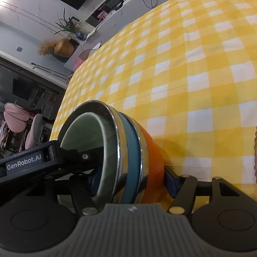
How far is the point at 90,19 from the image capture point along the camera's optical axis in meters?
1.622

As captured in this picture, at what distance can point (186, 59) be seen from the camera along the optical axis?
0.187m

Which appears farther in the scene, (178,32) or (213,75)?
(178,32)

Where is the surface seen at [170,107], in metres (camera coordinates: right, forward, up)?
(0.053, 0.179, 0.026)

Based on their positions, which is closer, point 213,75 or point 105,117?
point 105,117

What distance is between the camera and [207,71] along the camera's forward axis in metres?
0.156

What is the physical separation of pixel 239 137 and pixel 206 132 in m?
0.035

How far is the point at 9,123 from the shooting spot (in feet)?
4.642

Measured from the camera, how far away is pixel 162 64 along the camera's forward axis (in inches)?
8.74

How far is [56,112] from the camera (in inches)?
95.13

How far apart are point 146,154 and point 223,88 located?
11.5 cm

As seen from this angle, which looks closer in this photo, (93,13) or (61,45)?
(93,13)

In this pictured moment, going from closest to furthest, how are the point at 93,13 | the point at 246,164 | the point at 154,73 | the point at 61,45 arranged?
the point at 246,164 → the point at 154,73 → the point at 93,13 → the point at 61,45

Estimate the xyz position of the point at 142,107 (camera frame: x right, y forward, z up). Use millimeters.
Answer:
(20, 219, 31)

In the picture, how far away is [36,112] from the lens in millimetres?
1647

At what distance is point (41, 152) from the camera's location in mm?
77

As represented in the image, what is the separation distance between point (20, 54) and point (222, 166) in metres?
2.991

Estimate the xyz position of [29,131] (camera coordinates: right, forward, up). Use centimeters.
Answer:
(-123.7, 155.7, -2.5)

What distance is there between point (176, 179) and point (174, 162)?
56mm

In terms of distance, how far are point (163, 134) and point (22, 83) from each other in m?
3.257

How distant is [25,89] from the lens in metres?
2.592

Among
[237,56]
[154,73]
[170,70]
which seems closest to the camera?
[237,56]

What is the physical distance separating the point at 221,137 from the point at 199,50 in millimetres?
133
